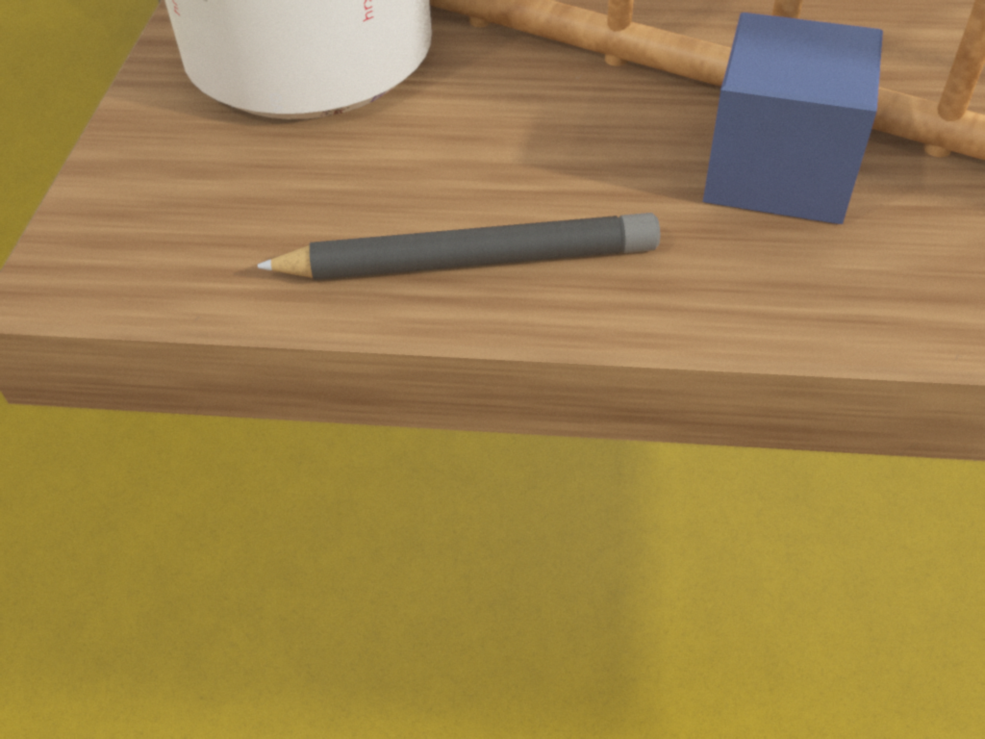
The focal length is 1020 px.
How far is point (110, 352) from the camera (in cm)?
23.4
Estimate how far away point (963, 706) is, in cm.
101.4
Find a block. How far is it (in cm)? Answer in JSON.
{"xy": [794, 116], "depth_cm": 22.7}
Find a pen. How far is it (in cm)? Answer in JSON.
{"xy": [470, 247], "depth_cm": 23.3}
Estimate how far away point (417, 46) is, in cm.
28.1
